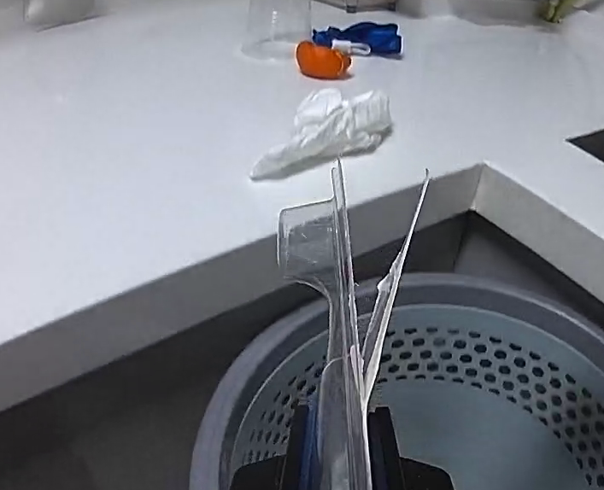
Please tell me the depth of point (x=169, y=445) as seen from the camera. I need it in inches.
11.6

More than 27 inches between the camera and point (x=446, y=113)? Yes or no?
No

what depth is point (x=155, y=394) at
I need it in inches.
10.7

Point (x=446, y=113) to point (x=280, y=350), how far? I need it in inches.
8.6

